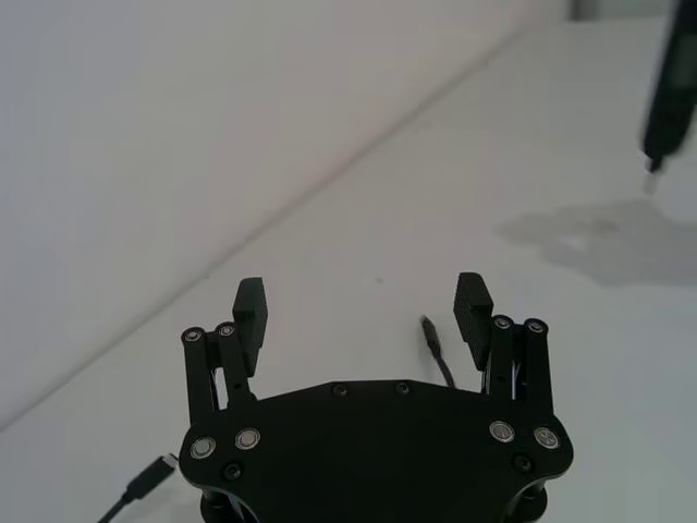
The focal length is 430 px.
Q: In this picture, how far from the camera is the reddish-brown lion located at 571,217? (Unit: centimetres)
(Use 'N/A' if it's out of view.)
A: N/A
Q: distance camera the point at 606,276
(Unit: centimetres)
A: I'd say 33.8 centimeters.
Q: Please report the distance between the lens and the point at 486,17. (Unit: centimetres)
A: Roughly 77.6 centimeters.
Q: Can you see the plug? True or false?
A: true
